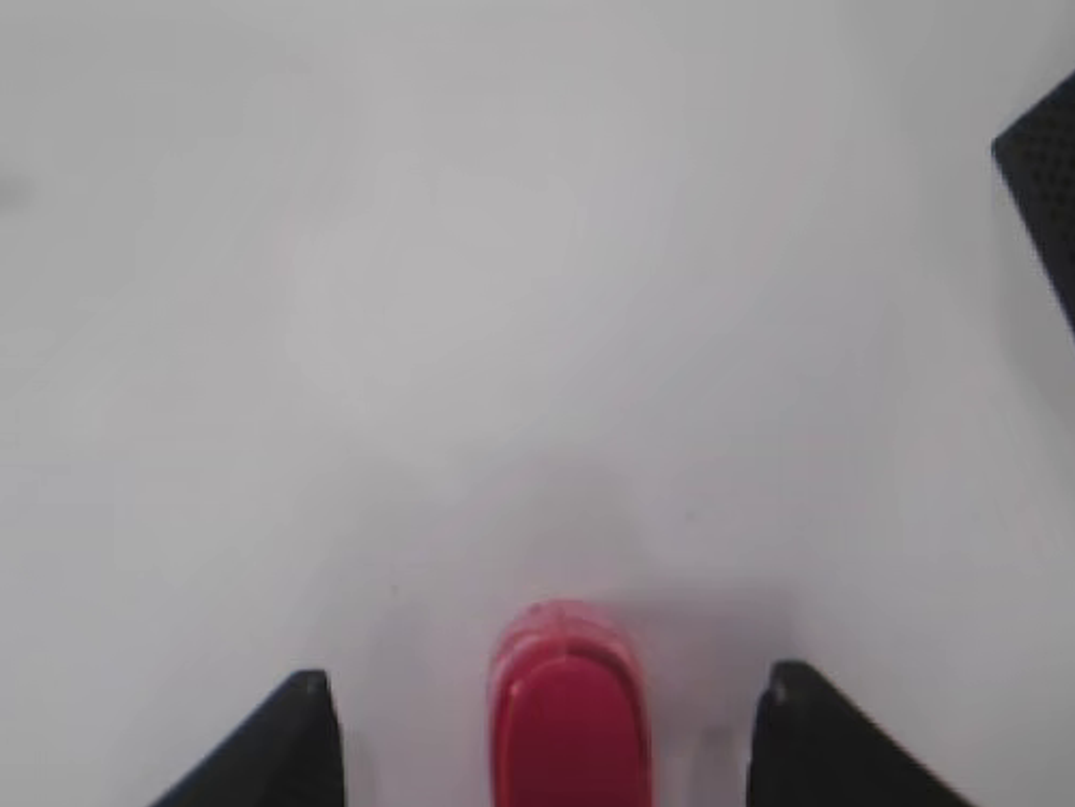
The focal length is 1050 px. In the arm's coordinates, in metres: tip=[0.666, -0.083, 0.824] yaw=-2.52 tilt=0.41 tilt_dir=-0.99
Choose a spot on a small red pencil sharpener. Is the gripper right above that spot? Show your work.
Small red pencil sharpener: at (570, 719)
Where the gripper would land: (541, 691)
Offset right in the image ≈ 0.003 m
Offset up in the image ≈ -0.004 m
Image right, in the arm's axes = (cos(yaw), sin(yaw)) = (cos(-2.52), sin(-2.52)) = (-0.813, -0.582)
Image up, in the arm's axes = (-sin(yaw), cos(yaw)) = (0.582, -0.813)
Move = offset right · image right + offset up · image up = 0.003 · (-0.813, -0.582) + (-0.004) · (0.582, -0.813) = (-0.005, 0.002) m
New position = tip + move = (0.666, -0.083) + (-0.005, 0.002) = (0.661, -0.081) m
Distance to move = √((-0.005)² + 0.002²) = 0.005 m
Lined up (within 0.02 m)? 0.005 < 0.02, so yes
